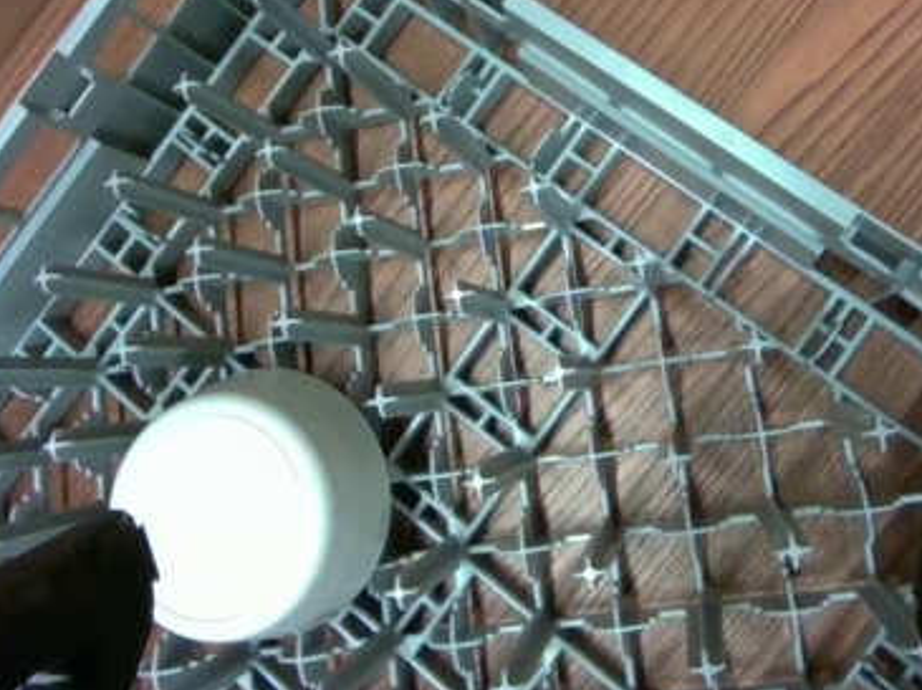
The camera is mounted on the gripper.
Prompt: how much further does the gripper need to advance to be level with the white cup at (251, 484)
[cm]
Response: Approximately 18.6 cm.

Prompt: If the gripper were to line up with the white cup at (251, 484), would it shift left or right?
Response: From what I can see, left.

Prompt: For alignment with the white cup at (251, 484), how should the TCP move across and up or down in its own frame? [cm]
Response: Go 11.4 cm left and 14.6 cm down.

